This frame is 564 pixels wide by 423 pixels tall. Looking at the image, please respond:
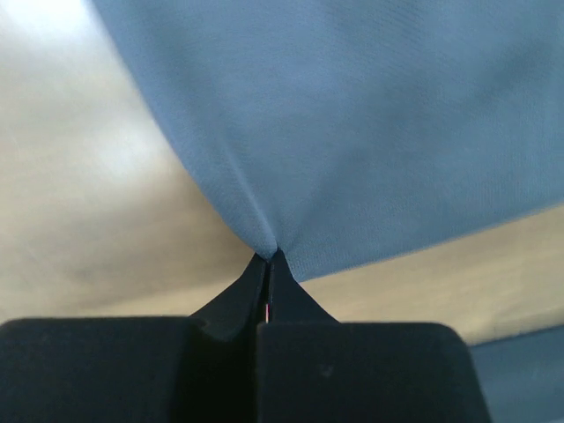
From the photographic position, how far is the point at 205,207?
140 millimetres

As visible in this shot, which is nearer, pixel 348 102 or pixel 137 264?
pixel 348 102

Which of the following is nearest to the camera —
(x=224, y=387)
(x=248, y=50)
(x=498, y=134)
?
(x=224, y=387)

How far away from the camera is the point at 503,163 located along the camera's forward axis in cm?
14.2

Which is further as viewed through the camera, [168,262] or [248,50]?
[168,262]

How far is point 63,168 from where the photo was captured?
12.5cm

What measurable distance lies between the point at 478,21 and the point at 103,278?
0.176 m

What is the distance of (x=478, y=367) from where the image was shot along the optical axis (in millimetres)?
220

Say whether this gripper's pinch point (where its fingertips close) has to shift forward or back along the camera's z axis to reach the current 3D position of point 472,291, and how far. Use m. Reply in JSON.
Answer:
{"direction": "forward", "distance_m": 0.035}

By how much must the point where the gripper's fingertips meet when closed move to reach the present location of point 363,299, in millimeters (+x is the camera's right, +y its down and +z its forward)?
(47, 24, 28)

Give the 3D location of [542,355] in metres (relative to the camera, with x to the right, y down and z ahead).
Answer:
(0.168, 0.091, 0.222)

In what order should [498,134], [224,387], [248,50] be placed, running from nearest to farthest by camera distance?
[224,387] < [248,50] < [498,134]

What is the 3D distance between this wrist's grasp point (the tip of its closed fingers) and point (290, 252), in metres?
0.010

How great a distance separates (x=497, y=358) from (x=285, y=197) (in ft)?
0.608

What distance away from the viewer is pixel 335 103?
0.406ft

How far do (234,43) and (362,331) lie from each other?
105 millimetres

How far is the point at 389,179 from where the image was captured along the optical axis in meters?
0.141

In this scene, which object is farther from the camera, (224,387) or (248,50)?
(248,50)

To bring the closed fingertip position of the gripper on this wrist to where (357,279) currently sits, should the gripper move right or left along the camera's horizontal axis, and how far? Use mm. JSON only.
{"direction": "right", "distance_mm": 42}

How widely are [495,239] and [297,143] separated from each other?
0.112m

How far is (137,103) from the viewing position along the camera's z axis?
11.7 centimetres

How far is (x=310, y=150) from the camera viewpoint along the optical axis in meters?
0.132

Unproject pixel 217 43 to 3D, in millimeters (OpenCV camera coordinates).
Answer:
(-22, -55, 110)

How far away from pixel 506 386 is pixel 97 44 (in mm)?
297

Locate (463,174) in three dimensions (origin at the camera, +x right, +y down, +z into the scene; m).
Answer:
(0.075, -0.017, 0.143)

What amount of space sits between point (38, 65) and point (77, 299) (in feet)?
0.325

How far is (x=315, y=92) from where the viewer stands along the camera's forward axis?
0.398ft
